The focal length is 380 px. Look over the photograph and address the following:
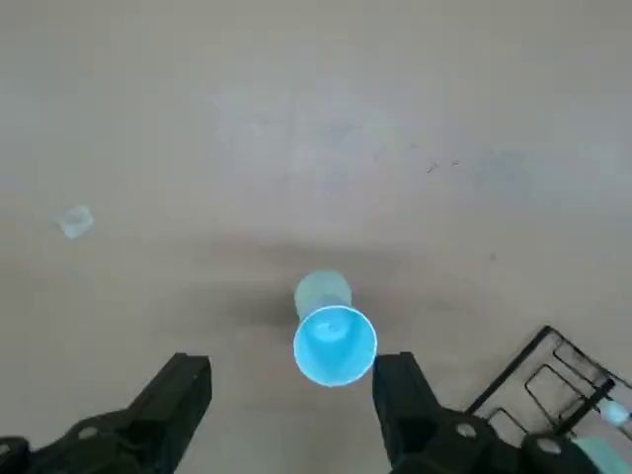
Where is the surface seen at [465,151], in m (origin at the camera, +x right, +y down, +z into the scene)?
(0.188, -0.115, 0.487)

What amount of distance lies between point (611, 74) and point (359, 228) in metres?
0.371

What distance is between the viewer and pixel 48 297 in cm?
49.8

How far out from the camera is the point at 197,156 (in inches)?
18.79

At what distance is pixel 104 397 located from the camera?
0.522 m

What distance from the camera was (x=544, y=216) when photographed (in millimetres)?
503

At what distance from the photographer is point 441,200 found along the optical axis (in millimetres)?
495

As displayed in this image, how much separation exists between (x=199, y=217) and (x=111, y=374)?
0.825 feet

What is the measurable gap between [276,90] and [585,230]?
1.463 feet

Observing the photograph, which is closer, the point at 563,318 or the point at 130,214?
the point at 130,214

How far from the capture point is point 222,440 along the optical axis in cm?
53.8

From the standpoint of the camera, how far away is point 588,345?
1.750 feet

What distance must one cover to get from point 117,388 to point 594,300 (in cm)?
67.0

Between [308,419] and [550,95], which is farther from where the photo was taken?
[308,419]

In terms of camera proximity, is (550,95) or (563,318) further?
(563,318)

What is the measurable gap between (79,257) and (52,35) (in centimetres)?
26.9

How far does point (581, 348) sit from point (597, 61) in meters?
0.381

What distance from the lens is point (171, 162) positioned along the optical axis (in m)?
0.477

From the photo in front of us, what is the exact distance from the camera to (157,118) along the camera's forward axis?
46.9 centimetres

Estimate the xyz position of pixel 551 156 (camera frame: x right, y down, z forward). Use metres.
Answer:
(0.302, -0.110, 0.492)

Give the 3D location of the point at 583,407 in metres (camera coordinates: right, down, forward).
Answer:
(0.373, 0.235, 0.535)
